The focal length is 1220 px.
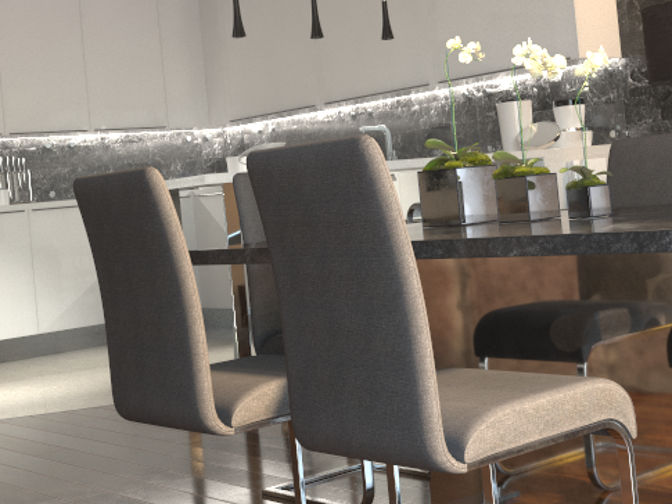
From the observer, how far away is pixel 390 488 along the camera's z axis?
2.87 m

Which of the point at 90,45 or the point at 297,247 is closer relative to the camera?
the point at 297,247

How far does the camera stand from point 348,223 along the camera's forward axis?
2046 millimetres

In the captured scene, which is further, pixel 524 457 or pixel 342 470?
pixel 342 470

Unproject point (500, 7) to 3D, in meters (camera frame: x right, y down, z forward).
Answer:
(0.92, -1.37, 6.71)

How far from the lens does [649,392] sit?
2.68 metres

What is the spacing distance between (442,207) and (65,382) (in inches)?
160

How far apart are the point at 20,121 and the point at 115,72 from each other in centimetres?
80

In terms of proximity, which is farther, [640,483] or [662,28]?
[662,28]

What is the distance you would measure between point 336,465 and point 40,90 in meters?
5.16

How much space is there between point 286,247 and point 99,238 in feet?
2.30

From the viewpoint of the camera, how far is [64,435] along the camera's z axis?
16.8 feet

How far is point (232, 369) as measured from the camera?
9.50ft

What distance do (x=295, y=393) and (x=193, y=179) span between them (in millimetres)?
2856

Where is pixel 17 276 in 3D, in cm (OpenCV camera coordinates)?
(-203, 14, 803)

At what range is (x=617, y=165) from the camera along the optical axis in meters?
3.89

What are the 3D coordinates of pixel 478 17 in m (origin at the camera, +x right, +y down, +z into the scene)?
(0.82, -1.34, 6.85)

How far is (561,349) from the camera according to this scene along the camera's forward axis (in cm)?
287

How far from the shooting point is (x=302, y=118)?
8.83m

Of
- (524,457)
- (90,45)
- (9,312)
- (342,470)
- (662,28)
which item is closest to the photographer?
(524,457)

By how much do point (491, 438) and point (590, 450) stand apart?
855 millimetres

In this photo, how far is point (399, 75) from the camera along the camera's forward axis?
745 centimetres

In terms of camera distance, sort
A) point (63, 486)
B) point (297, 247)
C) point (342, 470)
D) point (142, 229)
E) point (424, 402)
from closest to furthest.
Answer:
1. point (424, 402)
2. point (297, 247)
3. point (142, 229)
4. point (342, 470)
5. point (63, 486)
